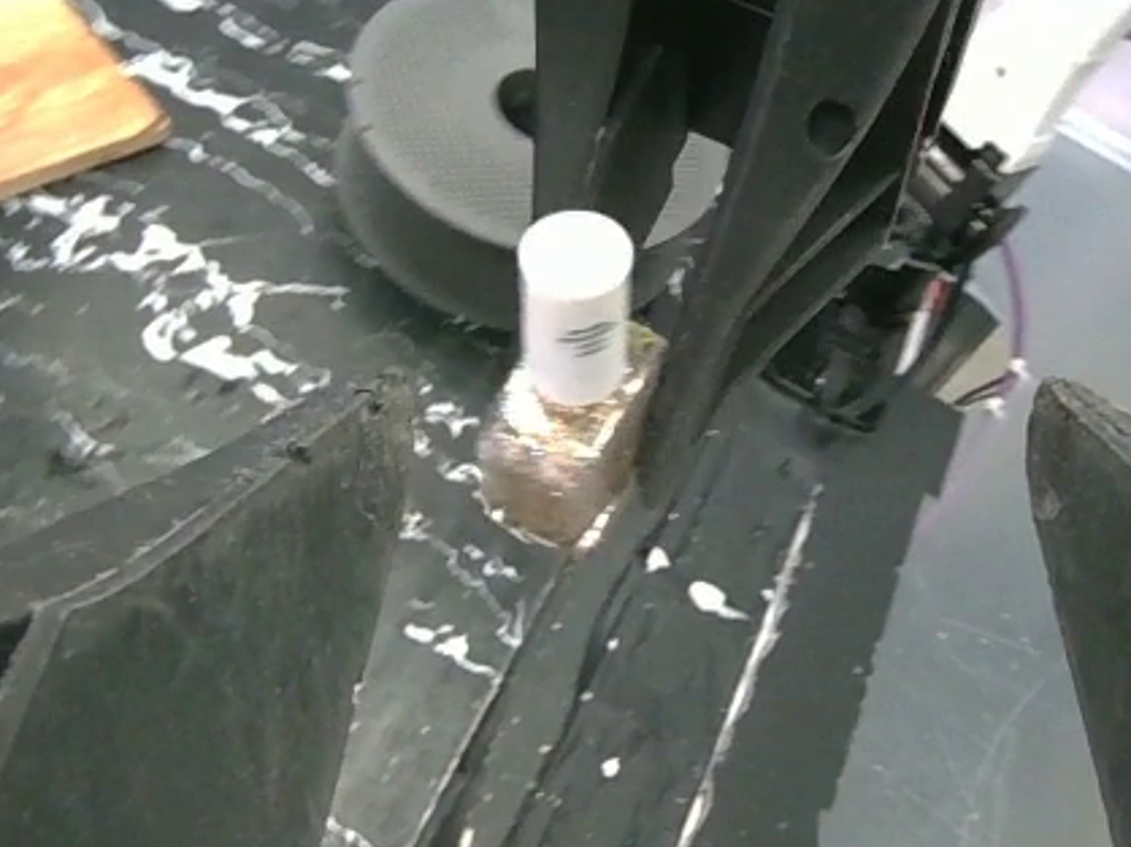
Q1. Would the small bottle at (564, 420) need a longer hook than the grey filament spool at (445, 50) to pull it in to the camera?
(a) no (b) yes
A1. a

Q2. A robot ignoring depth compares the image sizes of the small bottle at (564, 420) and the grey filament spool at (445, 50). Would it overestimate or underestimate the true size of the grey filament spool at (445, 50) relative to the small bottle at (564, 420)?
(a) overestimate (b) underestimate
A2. b

